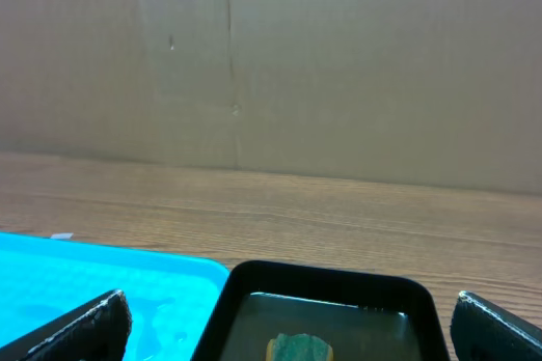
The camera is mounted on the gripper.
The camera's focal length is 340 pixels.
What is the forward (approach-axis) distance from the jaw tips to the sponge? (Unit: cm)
The sponge is 11.1 cm ahead.
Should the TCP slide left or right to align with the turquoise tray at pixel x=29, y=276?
Confirmed: left.
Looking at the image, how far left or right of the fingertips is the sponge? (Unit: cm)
0.8 cm to the right.
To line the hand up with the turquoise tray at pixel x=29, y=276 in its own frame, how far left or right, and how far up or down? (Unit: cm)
Shift 28.8 cm to the left and 17.3 cm down.
